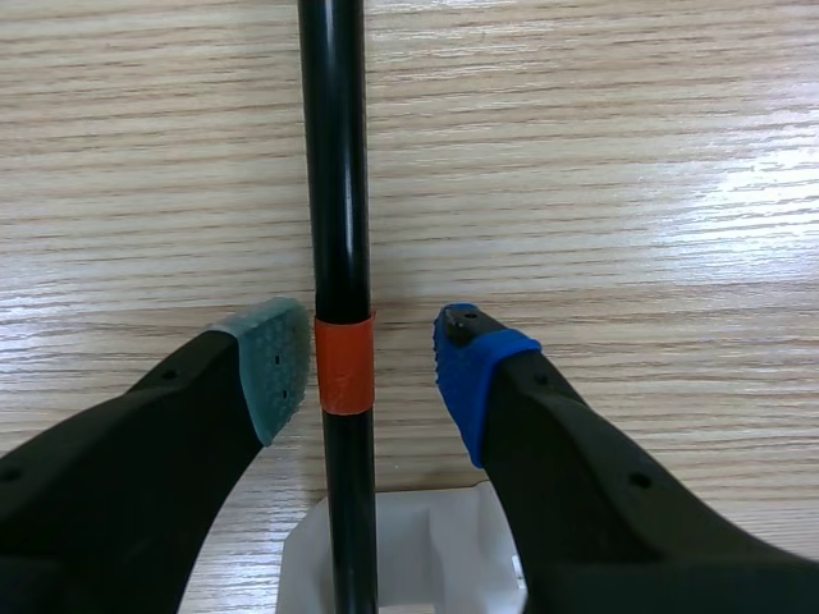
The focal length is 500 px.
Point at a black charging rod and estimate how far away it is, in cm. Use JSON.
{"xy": [334, 154], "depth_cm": 8.9}
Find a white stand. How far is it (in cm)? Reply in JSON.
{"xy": [422, 550], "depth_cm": 15.1}
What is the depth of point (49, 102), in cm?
11.4
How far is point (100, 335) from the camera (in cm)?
13.8
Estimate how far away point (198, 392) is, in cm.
7.4
